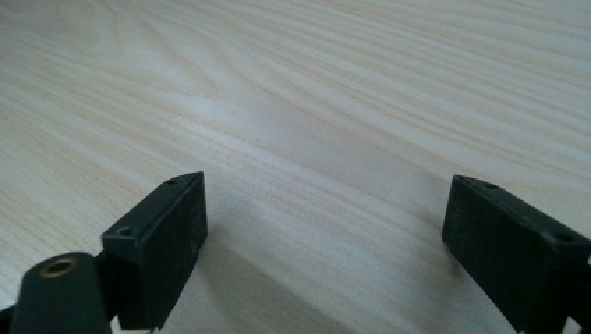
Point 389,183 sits 4.5in from the camera.
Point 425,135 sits 4.9in from the camera.
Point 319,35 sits 6.0in from the camera.
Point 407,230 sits 4.1in from the camera.
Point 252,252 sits 4.0in from the camera.
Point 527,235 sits 2.4in from the camera.
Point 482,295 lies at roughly 3.7in from the camera.
